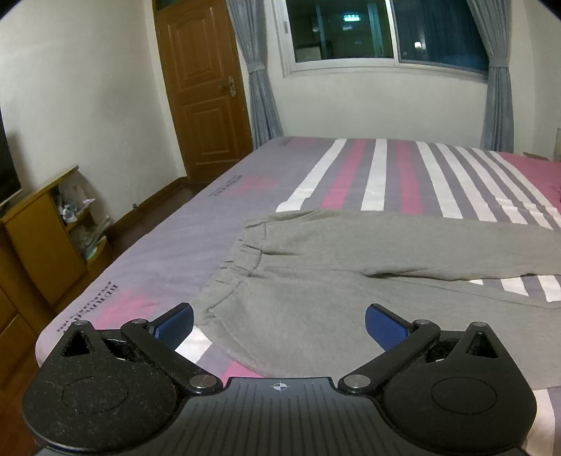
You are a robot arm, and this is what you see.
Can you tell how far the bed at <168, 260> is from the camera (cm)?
53.4 cm
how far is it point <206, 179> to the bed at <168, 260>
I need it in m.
2.208 m
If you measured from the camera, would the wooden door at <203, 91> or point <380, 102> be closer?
Point <380, 102>
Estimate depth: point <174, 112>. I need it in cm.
222.0 cm
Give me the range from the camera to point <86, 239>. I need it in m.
1.474 m
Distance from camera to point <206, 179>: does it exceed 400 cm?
No
